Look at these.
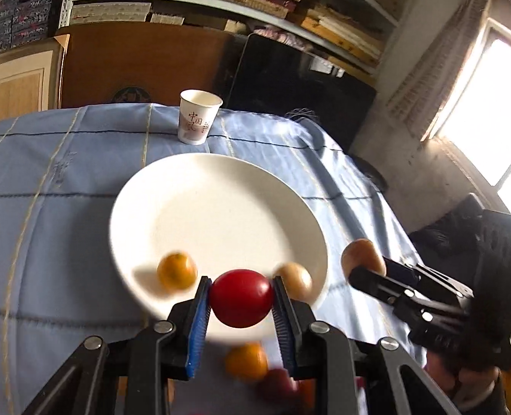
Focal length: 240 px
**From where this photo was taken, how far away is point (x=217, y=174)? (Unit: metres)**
0.337

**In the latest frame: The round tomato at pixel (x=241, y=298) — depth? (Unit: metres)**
0.103

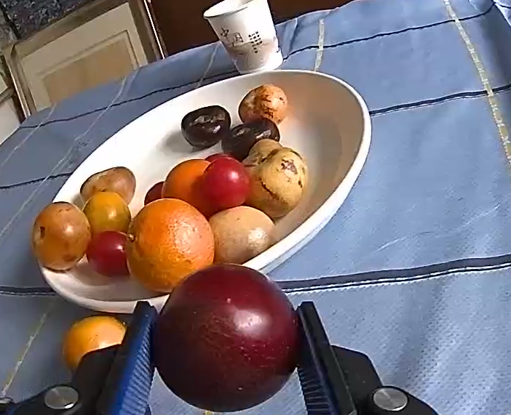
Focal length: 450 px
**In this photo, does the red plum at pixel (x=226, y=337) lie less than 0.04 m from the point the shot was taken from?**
no

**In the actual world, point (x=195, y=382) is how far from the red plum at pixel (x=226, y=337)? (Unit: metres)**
0.014

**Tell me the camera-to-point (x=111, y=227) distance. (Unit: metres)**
0.302

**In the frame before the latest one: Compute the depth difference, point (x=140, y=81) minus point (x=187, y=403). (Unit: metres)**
0.789

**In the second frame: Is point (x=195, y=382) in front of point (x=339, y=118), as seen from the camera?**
yes

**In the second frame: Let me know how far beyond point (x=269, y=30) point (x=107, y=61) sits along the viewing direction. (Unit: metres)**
0.902

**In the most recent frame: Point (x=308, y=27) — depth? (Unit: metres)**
0.524

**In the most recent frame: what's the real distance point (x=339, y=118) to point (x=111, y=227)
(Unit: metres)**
0.180

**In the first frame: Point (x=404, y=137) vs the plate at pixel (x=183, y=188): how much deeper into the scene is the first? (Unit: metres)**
0.995

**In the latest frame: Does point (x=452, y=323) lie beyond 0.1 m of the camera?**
yes

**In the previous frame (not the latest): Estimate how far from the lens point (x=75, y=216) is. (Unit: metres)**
0.221

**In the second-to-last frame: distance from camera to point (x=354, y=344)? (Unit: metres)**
0.072

